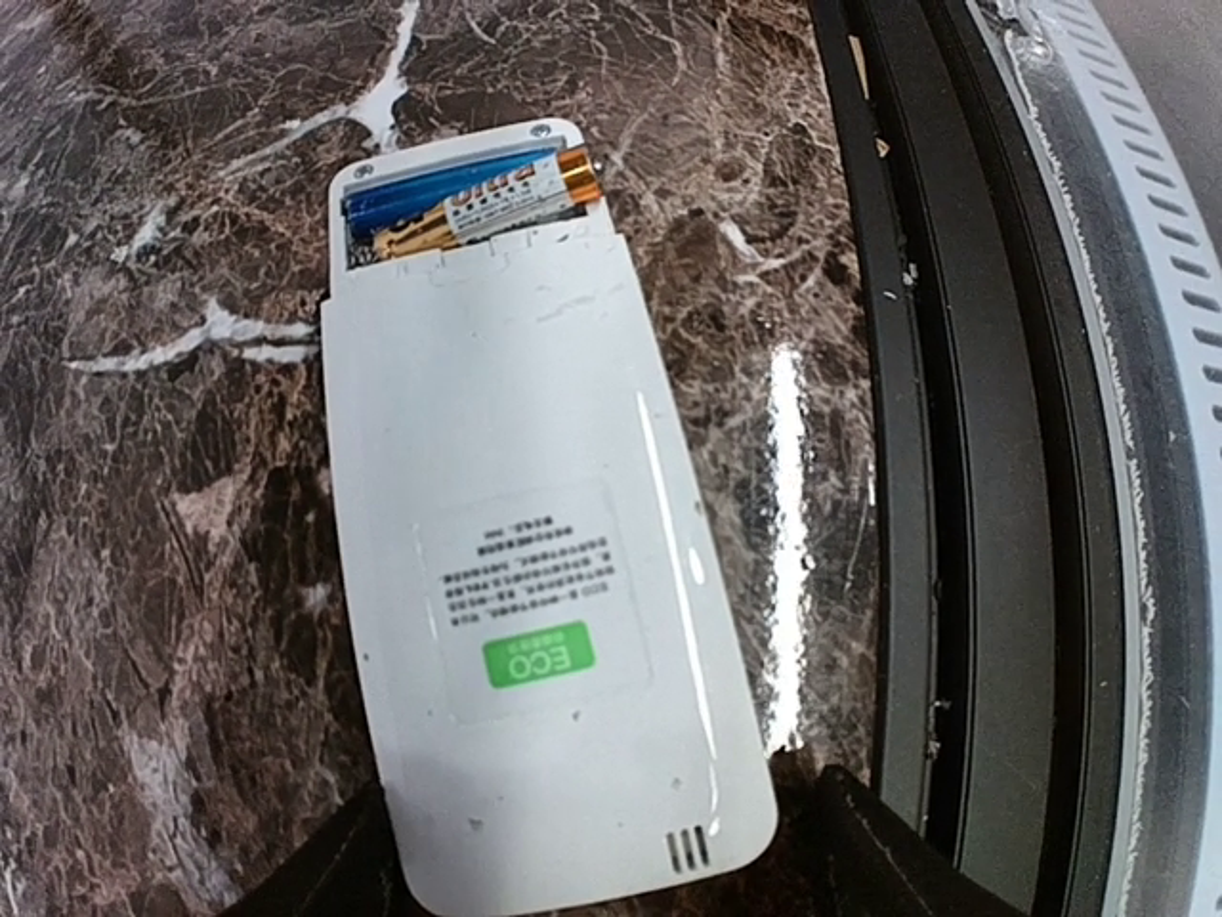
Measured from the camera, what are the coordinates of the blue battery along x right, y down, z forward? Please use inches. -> (-1.6, -1.9, 4.5)
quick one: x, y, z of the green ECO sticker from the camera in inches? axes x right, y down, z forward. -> (-0.2, 1.0, 3.4)
